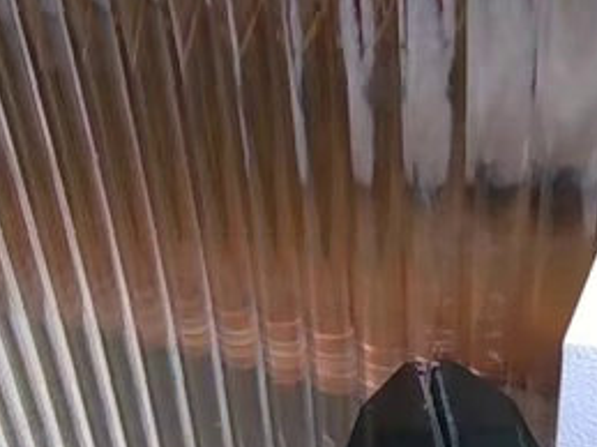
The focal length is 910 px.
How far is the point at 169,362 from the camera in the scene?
15.9cm

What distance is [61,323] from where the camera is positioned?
171mm

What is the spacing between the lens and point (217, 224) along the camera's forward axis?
13.7 centimetres

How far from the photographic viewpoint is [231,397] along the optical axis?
0.505 feet

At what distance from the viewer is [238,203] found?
0.133m

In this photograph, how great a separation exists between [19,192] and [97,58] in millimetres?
35

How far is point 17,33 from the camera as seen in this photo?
14.3 centimetres

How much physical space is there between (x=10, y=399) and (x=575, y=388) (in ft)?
0.441

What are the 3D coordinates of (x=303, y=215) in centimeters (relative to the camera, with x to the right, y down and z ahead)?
(0.1, -0.1, 12.7)

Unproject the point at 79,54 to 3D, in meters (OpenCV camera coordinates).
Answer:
(-0.032, -0.024, 0.138)

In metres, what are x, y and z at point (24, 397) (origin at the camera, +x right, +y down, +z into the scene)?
(-0.056, 0.036, 0.187)

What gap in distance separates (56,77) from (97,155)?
13 millimetres

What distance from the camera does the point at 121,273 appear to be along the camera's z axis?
0.155 m

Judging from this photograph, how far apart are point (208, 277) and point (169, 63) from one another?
3.4 centimetres

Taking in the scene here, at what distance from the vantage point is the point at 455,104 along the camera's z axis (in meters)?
0.109

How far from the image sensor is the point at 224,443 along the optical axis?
0.161m

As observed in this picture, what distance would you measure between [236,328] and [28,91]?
0.049 meters
